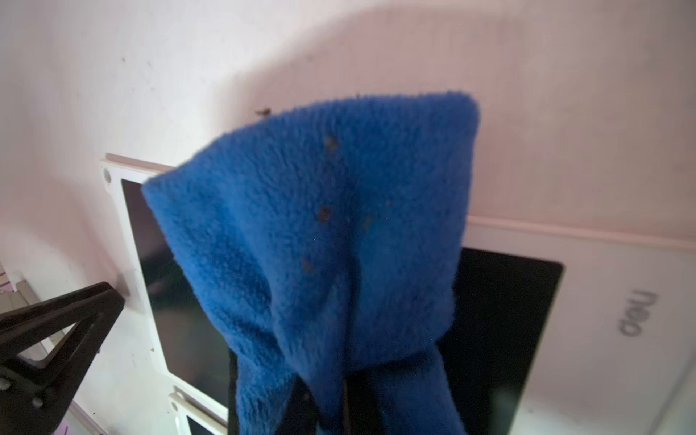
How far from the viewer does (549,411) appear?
0.250 ft

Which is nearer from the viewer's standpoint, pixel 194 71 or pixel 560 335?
pixel 560 335

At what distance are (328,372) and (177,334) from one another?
0.534 feet

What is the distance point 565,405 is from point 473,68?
0.096 meters

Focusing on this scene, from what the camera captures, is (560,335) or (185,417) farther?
(185,417)

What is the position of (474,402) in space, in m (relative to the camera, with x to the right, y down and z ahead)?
(0.048, 0.062, 0.087)

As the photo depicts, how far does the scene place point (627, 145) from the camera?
55mm

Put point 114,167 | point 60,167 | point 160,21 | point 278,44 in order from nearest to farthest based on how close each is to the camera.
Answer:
point 278,44 < point 160,21 < point 114,167 < point 60,167

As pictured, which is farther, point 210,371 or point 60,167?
point 60,167

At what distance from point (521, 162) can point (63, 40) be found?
23.9cm

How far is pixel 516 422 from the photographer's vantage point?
8.2 cm

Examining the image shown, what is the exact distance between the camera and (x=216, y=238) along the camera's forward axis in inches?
2.87

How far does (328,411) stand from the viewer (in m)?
0.067

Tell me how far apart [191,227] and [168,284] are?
0.120 metres

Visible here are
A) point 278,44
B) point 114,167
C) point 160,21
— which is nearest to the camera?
point 278,44

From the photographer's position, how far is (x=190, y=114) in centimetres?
11.1

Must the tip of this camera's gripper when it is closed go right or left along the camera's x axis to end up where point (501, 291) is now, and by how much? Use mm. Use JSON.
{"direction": "right", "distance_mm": 48}

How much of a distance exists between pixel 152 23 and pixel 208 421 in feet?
0.792

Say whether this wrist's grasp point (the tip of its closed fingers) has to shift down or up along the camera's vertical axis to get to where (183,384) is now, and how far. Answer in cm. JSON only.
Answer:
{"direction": "down", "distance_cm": 7.3}

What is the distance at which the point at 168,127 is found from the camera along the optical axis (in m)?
0.120

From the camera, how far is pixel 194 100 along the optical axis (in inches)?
4.23

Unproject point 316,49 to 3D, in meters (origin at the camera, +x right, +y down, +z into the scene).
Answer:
(-0.008, -0.050, 0.078)

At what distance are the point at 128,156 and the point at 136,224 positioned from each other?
0.136 feet

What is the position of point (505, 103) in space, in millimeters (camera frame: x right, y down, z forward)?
(42, -27, 62)

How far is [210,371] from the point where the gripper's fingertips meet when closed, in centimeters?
12.6

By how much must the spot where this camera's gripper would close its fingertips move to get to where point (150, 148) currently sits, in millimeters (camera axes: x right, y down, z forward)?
(-104, -85, 36)

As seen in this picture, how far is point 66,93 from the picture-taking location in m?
0.156
